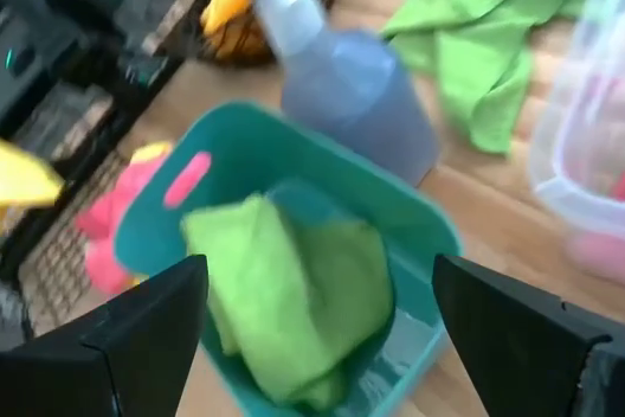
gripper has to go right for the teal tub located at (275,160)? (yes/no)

no

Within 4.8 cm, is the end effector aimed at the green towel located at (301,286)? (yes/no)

no

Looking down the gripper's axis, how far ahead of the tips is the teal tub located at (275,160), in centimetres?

around 28.8 cm

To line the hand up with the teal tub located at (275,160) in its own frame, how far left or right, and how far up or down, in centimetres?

left: 2.5 cm; down: 3.9 cm

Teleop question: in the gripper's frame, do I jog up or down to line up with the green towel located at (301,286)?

down

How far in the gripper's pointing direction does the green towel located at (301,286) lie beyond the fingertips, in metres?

around 0.158 m

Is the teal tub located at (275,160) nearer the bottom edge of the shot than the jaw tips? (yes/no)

no

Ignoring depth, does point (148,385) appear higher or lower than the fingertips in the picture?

lower

